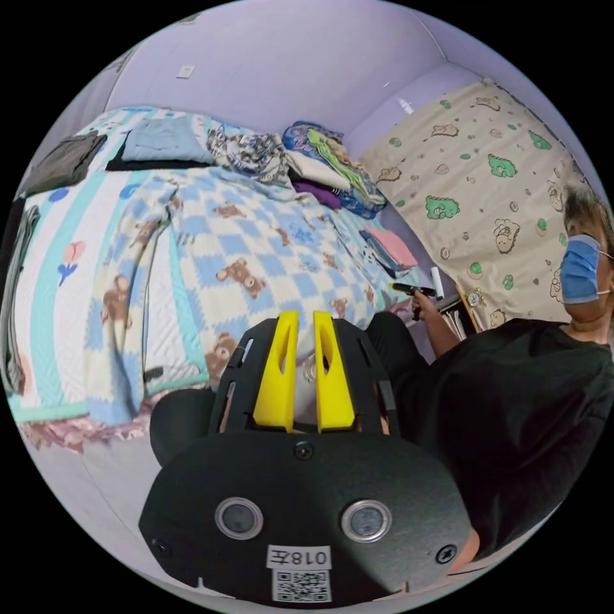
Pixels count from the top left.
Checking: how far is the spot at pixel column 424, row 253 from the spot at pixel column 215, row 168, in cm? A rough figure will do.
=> 152 centimetres
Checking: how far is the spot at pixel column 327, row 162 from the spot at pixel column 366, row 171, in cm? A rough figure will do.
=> 52 centimetres
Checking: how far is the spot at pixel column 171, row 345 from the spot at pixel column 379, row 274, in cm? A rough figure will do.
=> 98 centimetres
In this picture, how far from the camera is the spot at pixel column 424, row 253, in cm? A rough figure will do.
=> 127 centimetres
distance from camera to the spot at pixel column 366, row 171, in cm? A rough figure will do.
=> 138 centimetres
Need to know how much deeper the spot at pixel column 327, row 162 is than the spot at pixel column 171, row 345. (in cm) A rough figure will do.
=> 88 centimetres
